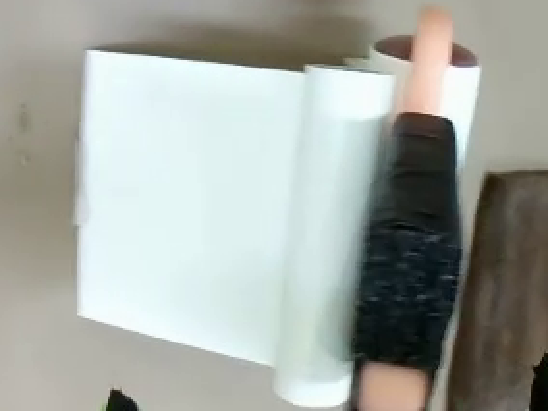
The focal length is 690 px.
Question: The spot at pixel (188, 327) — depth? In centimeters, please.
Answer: 24.6 cm

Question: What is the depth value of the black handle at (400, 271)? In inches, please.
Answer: 5.3 in

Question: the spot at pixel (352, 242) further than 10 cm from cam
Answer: yes

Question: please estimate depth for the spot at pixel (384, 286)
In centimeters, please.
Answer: 13.6 cm

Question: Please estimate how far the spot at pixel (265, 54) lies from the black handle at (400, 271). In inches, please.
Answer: 6.6 in

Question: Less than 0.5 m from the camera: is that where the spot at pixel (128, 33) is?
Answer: yes

